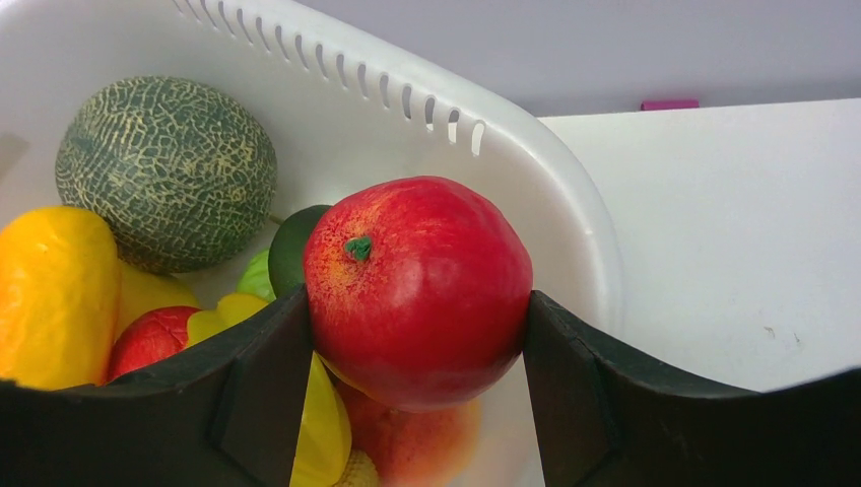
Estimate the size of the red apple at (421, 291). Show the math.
True size ≈ 6.9 cm
Edge pixels: (403, 180), (440, 407)
Size in the image = √((440 - 403)² + (407 - 180)²) = 230 px
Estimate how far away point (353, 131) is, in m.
0.23
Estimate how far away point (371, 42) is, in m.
0.19
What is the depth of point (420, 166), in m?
0.23
